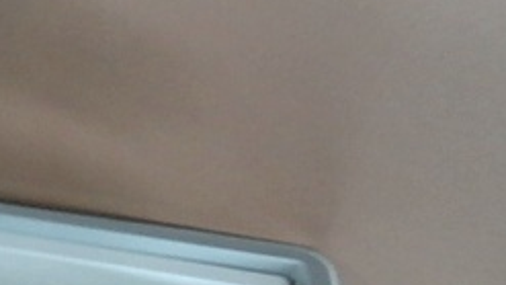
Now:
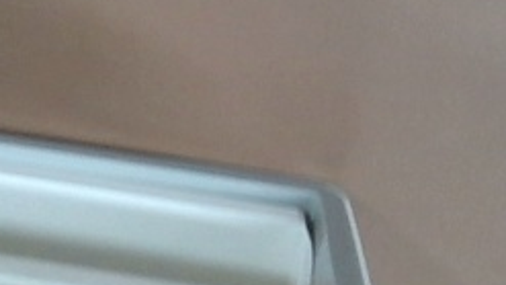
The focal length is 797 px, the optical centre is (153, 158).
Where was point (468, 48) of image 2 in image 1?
[452, 121]
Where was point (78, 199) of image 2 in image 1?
[63, 268]
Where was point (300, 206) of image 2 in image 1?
[285, 274]
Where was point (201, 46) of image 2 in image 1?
[186, 116]
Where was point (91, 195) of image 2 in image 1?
[76, 264]
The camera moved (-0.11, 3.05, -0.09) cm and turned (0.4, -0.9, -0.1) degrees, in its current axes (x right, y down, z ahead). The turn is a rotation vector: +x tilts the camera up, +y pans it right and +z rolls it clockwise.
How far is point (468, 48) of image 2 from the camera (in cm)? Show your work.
Same point in image 1: (452, 121)
Lens distortion: small
With the camera's turn undone = (452, 121) rotated by (-0.4, 0.9, 0.1) degrees = (466, 127)
Parallax in y = 127 - 48 = 79 px
Pixels from centre = 127 - 158 = -31 px
Depth = (focal length * move down - pixels from centre * move ahead) / parallax = (797 * 3.05 - (-31) * (-0.09)) / 79 = (2430.85 - 2.79) / 79 = 2428.06 / 79 = 30.7 cm
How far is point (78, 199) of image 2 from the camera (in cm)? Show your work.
Same point in image 1: (63, 268)
Lens distortion: small
With the camera's turn undone = (63, 268) rotated by (-0.4, 0.9, 0.1) degrees = (75, 273)
Parallax in y = 273 - 199 = 74 px
Pixels from centre = 273 - 158 = 115 px
Depth = (focal length * move down - pixels from centre * move ahead) / parallax = (797 * 3.05 - 115 * (-0.09)) / 74 = (2430.85 - (-10.35)) / 74 = 2441.2 / 74 = 33.0 cm
